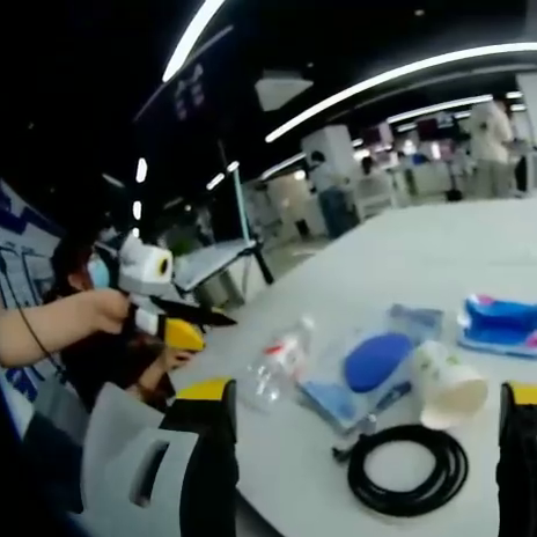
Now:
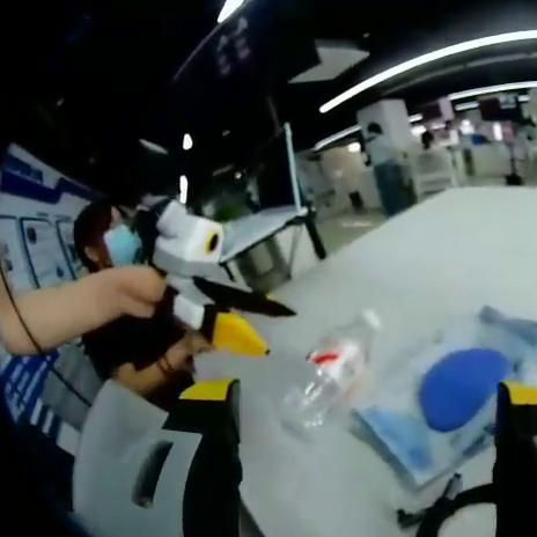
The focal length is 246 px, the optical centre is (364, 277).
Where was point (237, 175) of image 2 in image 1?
[187, 207]
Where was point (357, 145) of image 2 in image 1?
[302, 173]
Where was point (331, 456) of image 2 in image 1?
[284, 421]
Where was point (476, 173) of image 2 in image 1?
[418, 191]
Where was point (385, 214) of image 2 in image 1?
[329, 240]
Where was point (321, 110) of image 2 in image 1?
[267, 140]
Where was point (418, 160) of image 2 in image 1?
[359, 185]
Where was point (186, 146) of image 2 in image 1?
[140, 176]
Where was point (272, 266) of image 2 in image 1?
[228, 297]
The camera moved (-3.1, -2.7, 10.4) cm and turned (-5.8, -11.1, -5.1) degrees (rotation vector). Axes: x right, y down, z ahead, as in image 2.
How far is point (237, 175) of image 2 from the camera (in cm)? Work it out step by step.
In image 1: (187, 207)
Lens distortion: too large to triangulate
Depth ≈ 405.3 cm
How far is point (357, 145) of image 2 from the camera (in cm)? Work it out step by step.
In image 1: (302, 173)
Lens distortion: too large to triangulate
Depth ≈ 438.8 cm
